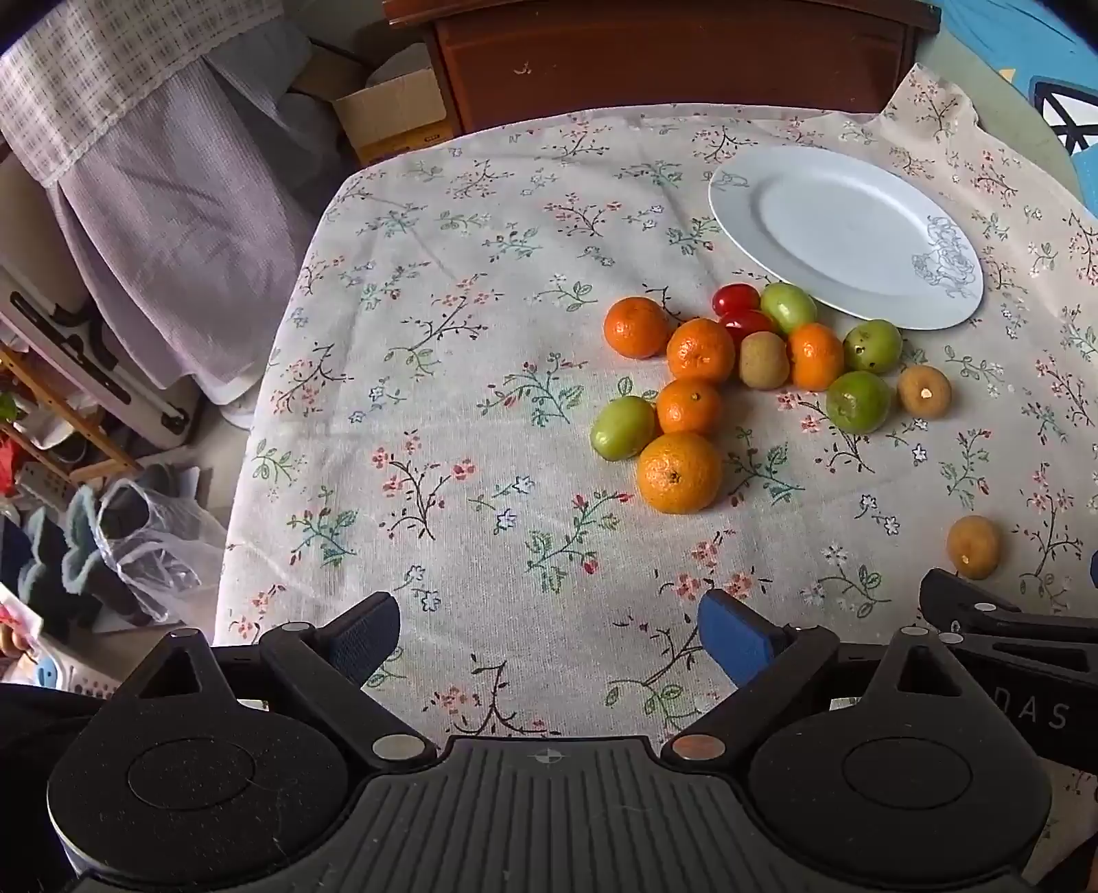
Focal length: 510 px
Of the two, the tangerine near (635, 327) and the white plate, which one is farther back?
A. the white plate
B. the tangerine
Answer:
A
how far between the tangerine near (635, 327) and the oval green fruit near (623, 429)
A. 3 centimetres
B. 4 centimetres
C. 6 centimetres
Answer:
C
How wide is the tangerine near (635, 327) from the gripper's point of view?
A. 3 centimetres
B. 6 centimetres
Answer:
A
